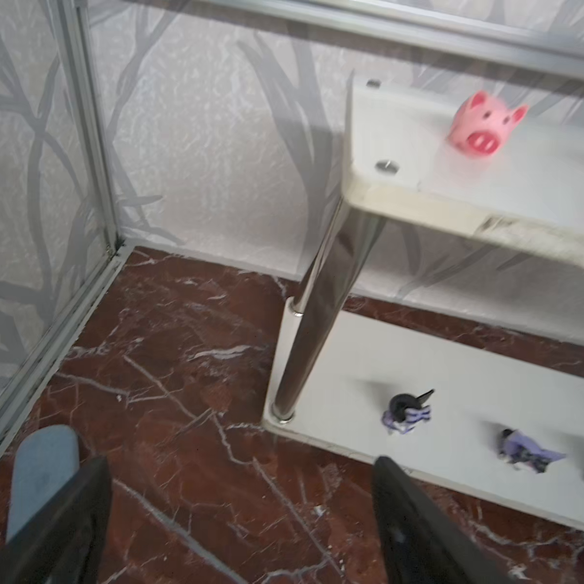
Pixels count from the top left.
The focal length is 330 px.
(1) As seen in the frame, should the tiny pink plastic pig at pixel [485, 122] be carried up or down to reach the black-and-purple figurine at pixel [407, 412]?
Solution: down
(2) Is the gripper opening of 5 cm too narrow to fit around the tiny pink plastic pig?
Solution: no
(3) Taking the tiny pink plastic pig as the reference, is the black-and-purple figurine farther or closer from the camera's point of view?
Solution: farther
